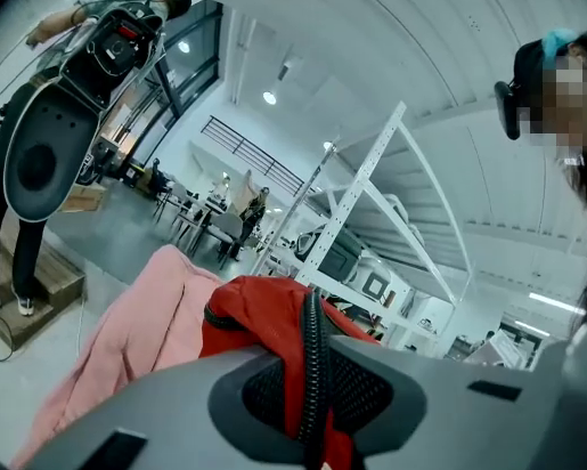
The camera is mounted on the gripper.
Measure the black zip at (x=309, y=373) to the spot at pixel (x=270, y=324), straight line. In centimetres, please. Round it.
Estimated: 4 cm.
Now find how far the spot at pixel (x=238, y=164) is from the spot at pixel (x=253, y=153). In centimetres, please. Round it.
My estimate is 59 cm.
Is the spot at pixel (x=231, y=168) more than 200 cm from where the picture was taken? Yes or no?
yes
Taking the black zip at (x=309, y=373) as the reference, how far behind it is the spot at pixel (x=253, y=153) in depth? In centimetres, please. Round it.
The gap is 509 cm.
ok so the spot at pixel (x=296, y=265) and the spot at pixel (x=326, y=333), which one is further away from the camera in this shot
The more distant is the spot at pixel (x=296, y=265).
